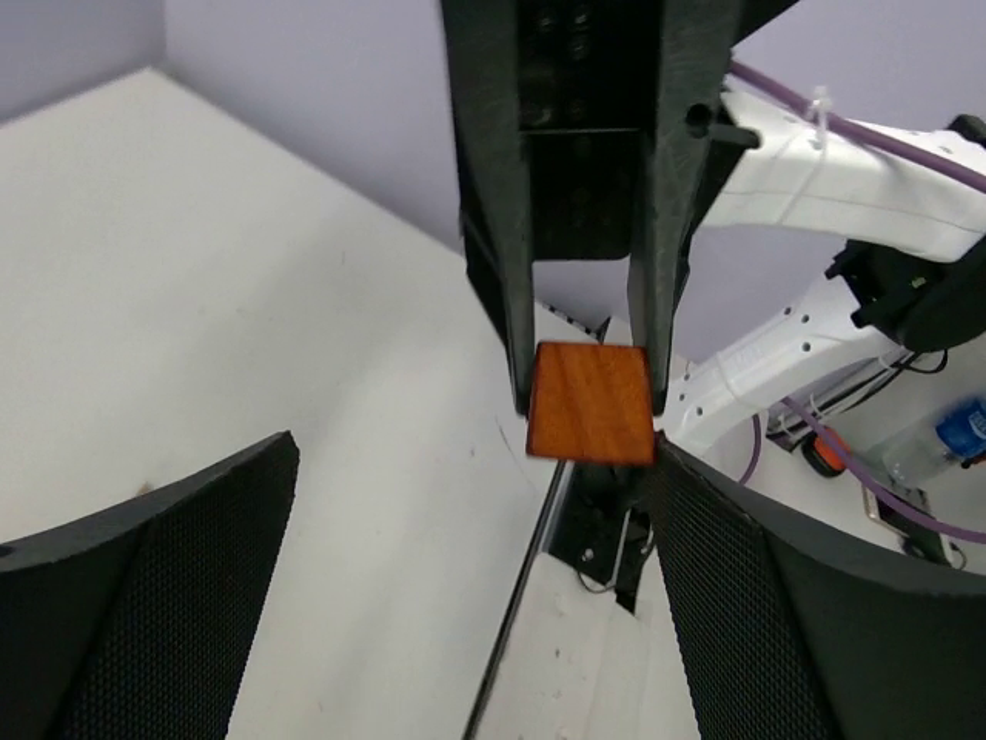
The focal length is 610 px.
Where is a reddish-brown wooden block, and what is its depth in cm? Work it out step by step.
Position in the image: (590, 393)
Edges: (531, 399), (648, 407)
Size in pixels = √((648 - 531)² + (407 - 399)²) = 117 px
Physical size ≈ 2.9 cm
Depth = focal length · physical size / size in pixels = 610 · 2.9 / 117 = 15.1 cm
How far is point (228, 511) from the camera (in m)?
0.11
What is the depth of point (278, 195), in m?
0.74
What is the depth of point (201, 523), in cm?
10.2
